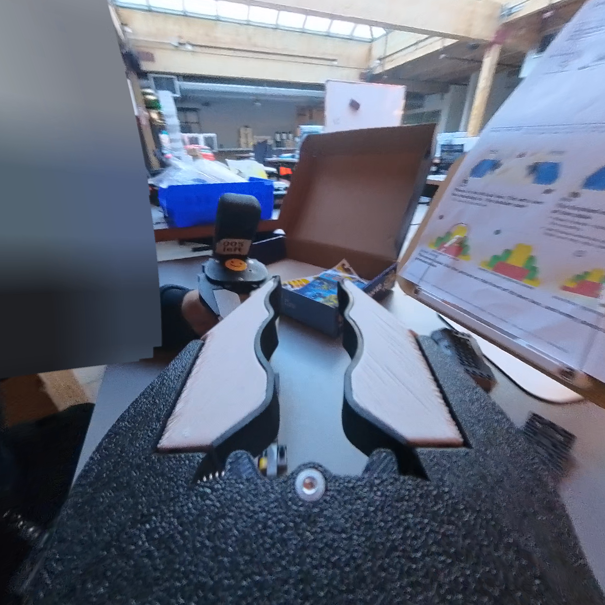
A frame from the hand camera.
lens-to-open cardboard box at (353, 202) distance:
62.9 centimetres
lens-to-propped instruction sheet at (537, 230) distance:
30.6 centimetres
lens-to-spot at pixel (221, 374) distance:
8.0 centimetres
lens-to-spot at pixel (438, 352) distance:
8.7 centimetres
lens-to-spot at pixel (525, 5) distance:
466.6 centimetres
lens-to-spot at pixel (550, 61) distance:
36.0 centimetres
